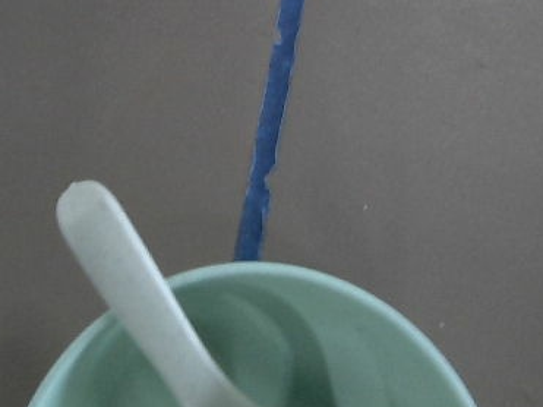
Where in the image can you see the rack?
I can't answer that: there isn't a rack in the photo.

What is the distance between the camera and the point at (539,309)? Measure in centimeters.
It's 26.0 cm away.

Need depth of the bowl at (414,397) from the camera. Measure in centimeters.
That's 21.2 cm.

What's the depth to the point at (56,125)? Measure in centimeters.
Depth: 25.7 cm.

